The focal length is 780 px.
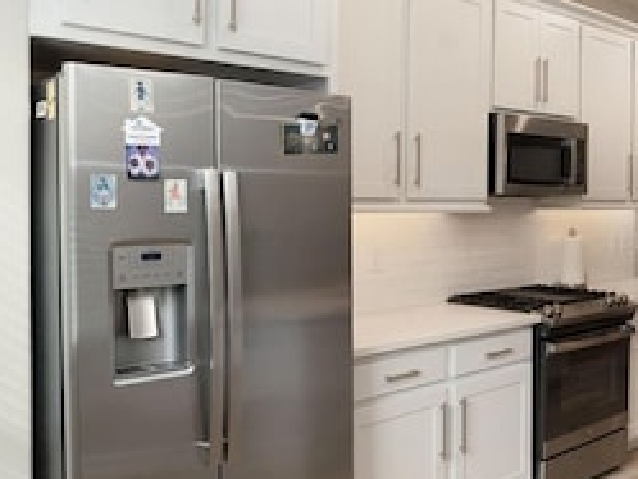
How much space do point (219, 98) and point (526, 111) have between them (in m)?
2.01

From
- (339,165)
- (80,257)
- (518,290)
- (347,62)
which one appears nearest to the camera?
(80,257)

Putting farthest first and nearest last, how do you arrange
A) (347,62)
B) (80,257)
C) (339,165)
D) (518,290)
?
(518,290)
(347,62)
(339,165)
(80,257)

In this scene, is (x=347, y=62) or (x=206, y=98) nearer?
(x=206, y=98)

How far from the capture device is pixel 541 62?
3.86m

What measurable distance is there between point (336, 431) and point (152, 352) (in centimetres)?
66

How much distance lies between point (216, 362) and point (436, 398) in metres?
1.14

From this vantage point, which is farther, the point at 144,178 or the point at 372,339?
the point at 372,339

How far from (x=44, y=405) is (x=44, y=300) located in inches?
11.1

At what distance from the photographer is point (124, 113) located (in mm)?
2169

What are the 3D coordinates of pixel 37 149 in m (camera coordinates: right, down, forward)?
(-0.73, -0.24, 2.29)

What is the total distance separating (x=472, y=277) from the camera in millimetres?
4051

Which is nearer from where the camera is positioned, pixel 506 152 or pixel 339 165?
pixel 339 165

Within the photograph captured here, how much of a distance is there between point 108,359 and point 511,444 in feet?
6.29

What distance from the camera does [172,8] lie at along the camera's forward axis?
2.39 m

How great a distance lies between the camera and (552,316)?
3408 millimetres

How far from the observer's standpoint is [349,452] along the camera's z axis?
8.66 ft

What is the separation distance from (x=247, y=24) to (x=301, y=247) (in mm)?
718

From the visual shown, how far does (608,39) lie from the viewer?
4227mm

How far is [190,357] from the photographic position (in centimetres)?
229

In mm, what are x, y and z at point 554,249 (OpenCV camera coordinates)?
(1395, 62, 4452)

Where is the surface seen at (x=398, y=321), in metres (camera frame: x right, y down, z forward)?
(0.36, 0.35, 3.38)

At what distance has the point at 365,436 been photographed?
289cm
